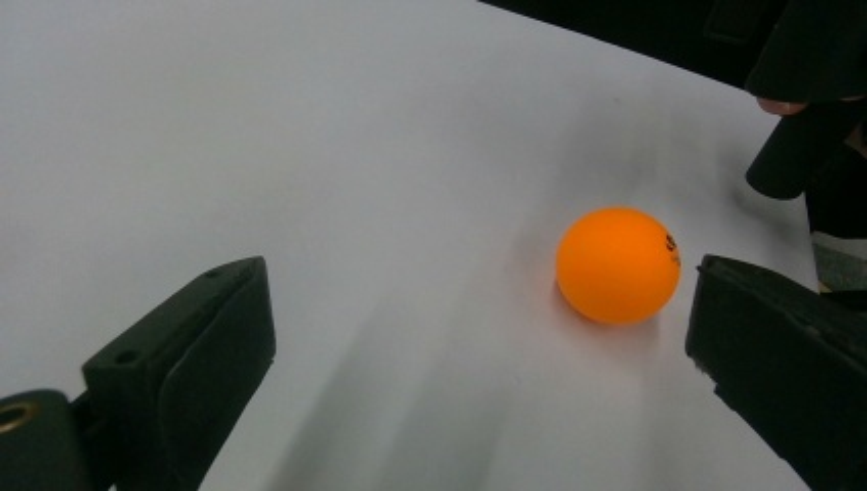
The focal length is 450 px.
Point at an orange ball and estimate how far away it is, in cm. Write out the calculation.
Position in the image: (618, 258)
Edges: (557, 265), (679, 265)
Size in the image = 679 − 557 = 122 px
Real size ≈ 3.8 cm
Distance = focal length × real size / size in the image = 450 × 3.8 / 122 = 14.0 cm
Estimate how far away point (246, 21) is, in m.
0.277
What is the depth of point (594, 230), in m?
0.146
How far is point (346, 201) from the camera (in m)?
0.185
